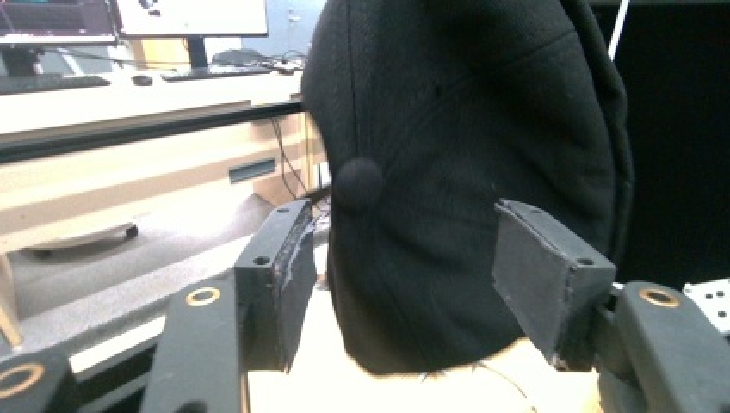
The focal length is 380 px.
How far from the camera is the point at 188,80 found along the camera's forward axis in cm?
148.5

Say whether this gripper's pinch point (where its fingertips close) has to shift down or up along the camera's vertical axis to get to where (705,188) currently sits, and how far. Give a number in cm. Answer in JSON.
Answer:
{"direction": "up", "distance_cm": 5.2}

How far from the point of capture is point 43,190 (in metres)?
1.13

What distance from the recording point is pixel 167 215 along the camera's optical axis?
1.99m

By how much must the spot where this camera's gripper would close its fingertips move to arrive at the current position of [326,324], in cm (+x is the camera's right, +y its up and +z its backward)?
(-6.1, -14.8, -37.9)

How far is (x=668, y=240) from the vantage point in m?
0.97

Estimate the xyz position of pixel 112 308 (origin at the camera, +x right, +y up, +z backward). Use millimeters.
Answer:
(-939, -380, -1379)

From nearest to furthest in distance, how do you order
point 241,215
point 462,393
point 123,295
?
point 462,393
point 123,295
point 241,215

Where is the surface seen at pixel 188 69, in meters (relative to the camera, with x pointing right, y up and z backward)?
(-0.781, 0.607, -1.643)

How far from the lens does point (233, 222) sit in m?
1.93

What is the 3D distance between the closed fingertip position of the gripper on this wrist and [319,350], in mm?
385

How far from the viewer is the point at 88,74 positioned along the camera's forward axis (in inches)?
58.80

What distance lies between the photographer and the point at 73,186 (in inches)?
46.32

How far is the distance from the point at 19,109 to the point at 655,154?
173.2cm

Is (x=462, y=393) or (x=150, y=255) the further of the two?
(x=150, y=255)

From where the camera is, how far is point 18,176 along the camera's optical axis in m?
1.08

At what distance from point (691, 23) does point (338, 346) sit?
1.01m

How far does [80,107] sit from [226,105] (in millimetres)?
416

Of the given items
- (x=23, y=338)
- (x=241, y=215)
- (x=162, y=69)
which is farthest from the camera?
(x=241, y=215)

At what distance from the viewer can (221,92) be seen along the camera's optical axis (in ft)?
4.36

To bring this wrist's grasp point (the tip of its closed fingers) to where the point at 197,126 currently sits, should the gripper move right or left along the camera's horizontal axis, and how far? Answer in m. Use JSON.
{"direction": "left", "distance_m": 0.502}

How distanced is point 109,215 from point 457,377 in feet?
4.33

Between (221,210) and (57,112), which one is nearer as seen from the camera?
(57,112)

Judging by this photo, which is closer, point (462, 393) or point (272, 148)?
point (462, 393)

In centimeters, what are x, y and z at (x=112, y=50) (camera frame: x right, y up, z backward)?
(-108.9, 67.4, -159.8)

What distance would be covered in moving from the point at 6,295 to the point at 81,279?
22.1cm

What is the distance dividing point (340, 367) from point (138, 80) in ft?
4.60
